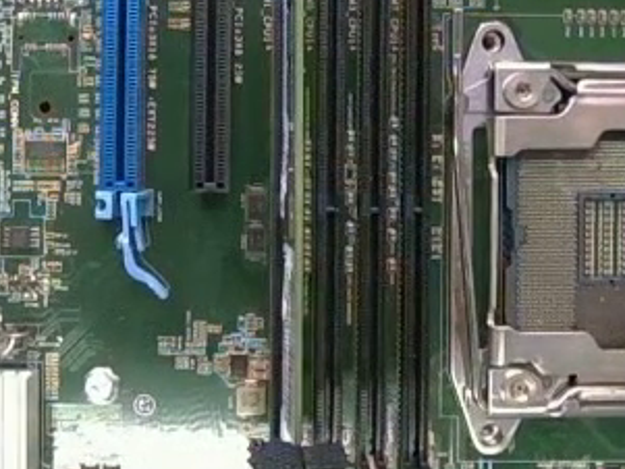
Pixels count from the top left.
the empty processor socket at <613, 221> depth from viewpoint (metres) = 0.200
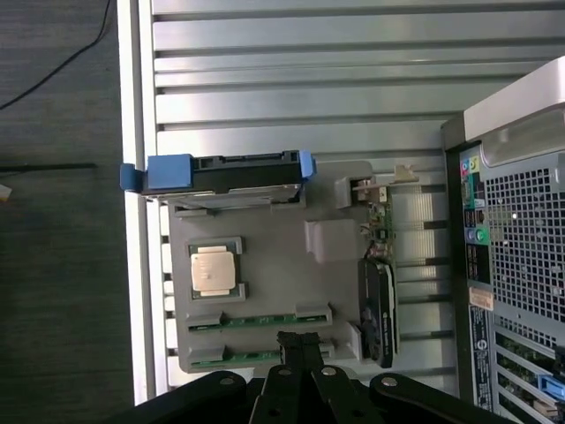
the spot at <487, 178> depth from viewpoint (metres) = 0.318
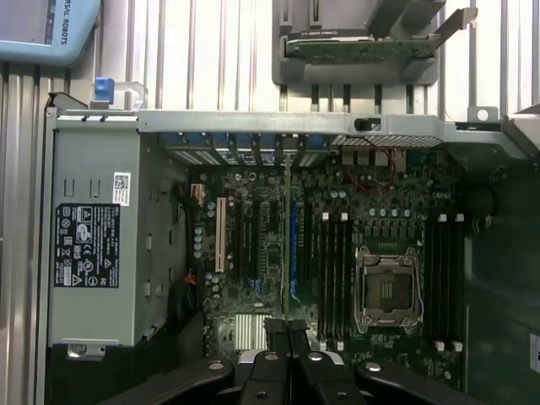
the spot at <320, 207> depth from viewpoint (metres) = 0.397
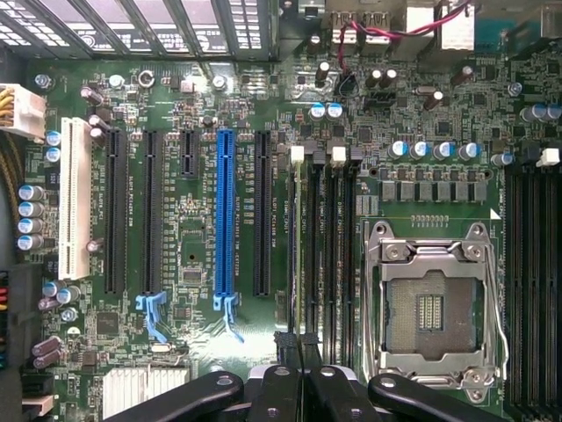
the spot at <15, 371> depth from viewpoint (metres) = 0.167
